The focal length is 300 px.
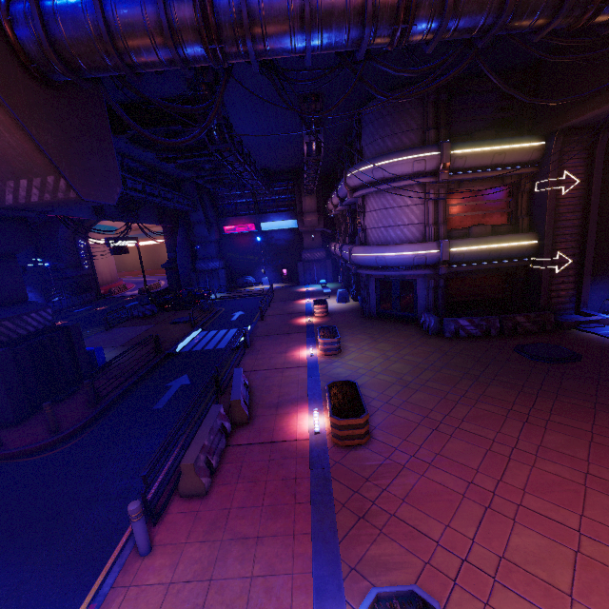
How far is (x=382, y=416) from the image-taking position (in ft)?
30.5

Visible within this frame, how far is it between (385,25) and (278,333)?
47.4ft

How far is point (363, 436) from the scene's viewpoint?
8062 mm

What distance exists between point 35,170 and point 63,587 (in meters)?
10.2

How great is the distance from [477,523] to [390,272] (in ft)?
42.7

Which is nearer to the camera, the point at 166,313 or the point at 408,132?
the point at 408,132

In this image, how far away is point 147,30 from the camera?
25.1 ft

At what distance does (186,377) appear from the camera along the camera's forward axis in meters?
14.0

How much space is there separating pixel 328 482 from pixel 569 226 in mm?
17276

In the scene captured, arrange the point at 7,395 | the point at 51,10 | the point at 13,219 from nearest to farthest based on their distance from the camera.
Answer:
the point at 51,10, the point at 7,395, the point at 13,219

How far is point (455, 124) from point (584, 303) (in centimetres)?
1152

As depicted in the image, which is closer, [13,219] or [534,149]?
[13,219]

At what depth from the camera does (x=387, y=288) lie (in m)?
19.0

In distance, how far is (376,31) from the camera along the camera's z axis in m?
7.99

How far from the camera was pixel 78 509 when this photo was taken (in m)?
7.16

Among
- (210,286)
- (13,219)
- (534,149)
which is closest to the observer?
(13,219)

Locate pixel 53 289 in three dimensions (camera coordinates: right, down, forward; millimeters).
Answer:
(-29129, -1713, 35375)

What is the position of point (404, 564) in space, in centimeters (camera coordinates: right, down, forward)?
(169, 439, 514)

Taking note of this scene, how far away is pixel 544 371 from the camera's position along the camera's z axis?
11039mm

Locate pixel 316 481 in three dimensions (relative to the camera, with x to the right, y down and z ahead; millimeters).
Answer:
(276, 4090, 7055)

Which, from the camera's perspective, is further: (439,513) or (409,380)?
(409,380)

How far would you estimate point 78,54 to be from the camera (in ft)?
26.0

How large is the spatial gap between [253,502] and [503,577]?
4.65m
